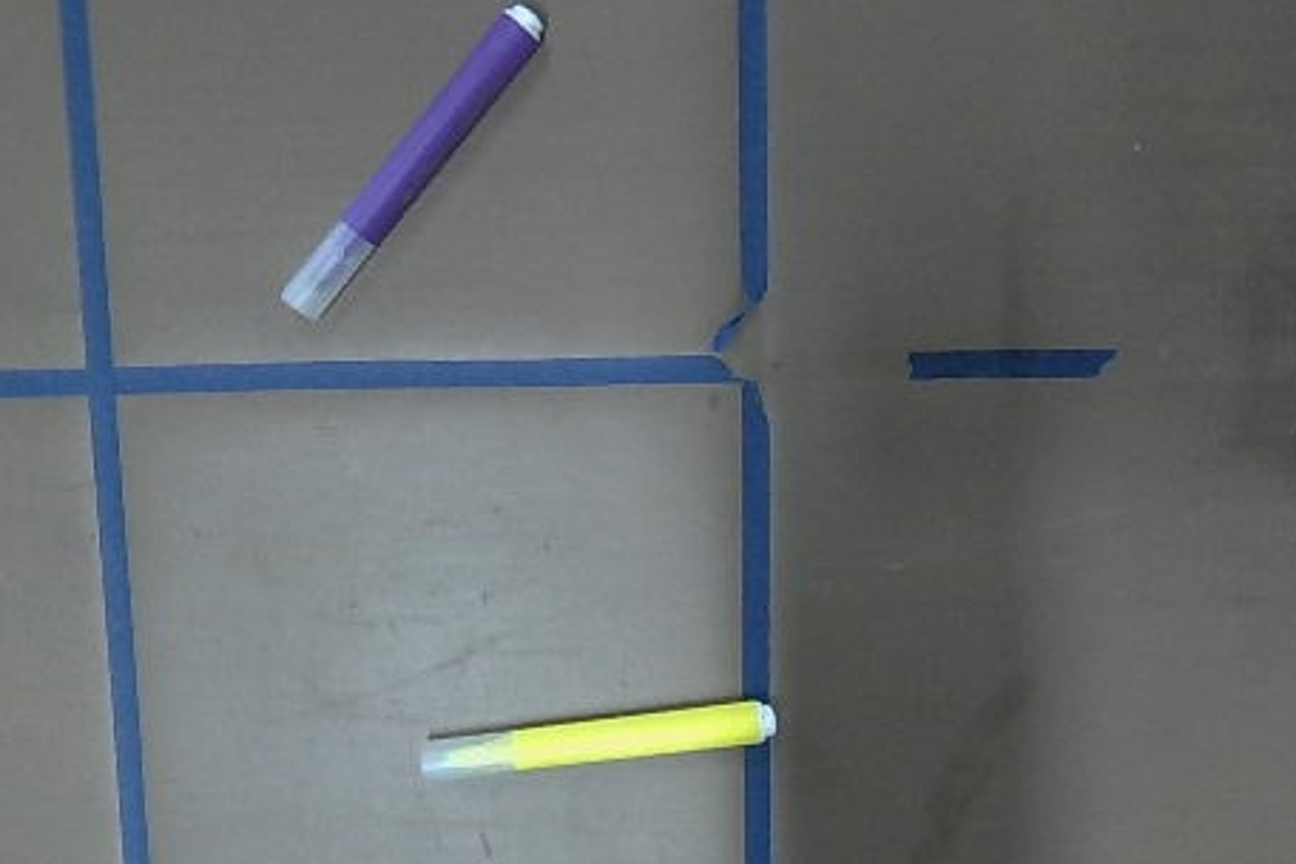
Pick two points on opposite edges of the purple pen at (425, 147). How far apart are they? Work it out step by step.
True size ≈ 13.5 cm
Edges: (296, 312), (534, 11)
Size in the image = √((534 − 296)² + (312 − 11)²) = 384 px
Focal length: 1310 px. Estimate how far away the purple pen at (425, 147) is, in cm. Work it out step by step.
Depth = focal length × true size / size in the image = 1310 × 13.5 / 384 = 46.1 cm
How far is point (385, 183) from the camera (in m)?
0.463
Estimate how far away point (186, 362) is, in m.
0.479
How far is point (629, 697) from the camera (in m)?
0.494
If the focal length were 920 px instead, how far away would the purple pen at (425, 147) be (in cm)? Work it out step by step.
Depth = focal length × true size / size in the image = 920 × 13.5 / 384 = 32.3 cm
